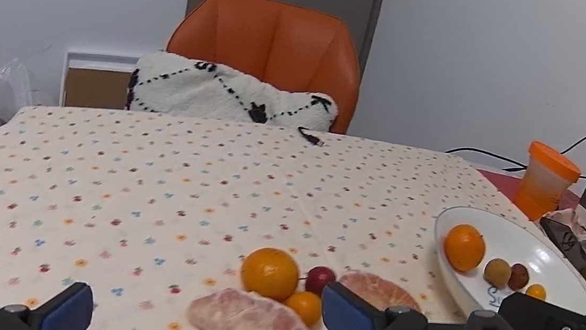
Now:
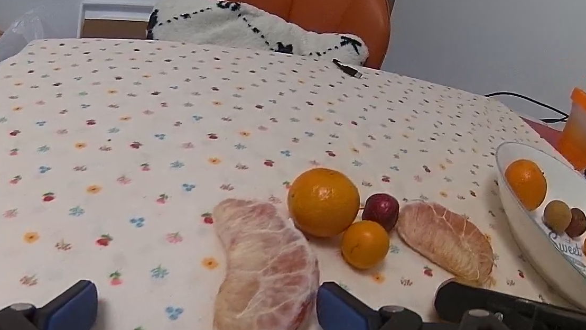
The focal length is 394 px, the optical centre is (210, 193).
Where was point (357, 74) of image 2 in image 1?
[319, 142]
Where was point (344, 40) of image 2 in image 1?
[314, 100]
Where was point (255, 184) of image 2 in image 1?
[215, 258]
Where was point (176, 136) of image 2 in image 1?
[150, 213]
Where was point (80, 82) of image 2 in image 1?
[67, 157]
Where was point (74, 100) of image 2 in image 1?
[62, 176]
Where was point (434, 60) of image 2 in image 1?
[406, 110]
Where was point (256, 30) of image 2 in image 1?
[230, 91]
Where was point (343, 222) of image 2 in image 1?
[284, 293]
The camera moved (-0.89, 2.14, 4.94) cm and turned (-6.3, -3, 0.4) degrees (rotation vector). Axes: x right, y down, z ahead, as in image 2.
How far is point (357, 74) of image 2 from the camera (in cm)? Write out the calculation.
Match in image 1: (319, 142)
Lens distortion: too large to triangulate
Estimated depth ≈ 44.5 cm
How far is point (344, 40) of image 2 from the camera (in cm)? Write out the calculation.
Match in image 1: (314, 100)
Lens distortion: too large to triangulate
Estimated depth ≈ 75.8 cm
